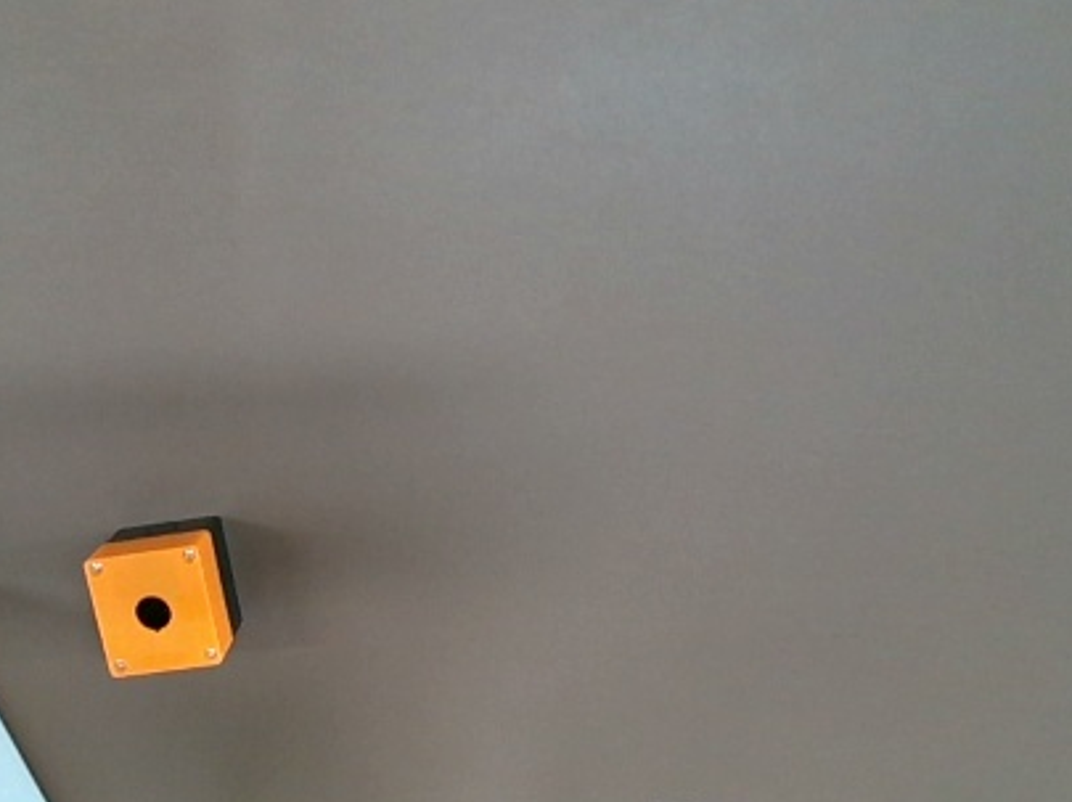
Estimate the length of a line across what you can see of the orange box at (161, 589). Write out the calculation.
True size ≈ 9.0 cm
Opposite edges: (153, 527), (173, 671)
Size in the image = √((173 − 153)² + (671 − 527)²) = 145 px
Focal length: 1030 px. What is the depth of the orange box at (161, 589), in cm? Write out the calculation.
Distance = focal length × true size ÷ size in the image = 1030 × 9.0 ÷ 145 = 63.9 cm
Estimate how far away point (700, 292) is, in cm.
62.0
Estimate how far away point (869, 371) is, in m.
0.626
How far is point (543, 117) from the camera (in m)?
0.601
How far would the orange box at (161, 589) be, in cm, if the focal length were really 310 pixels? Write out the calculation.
Distance = focal length × true size ÷ size in the image = 310 × 9.0 ÷ 145 = 19.2 cm
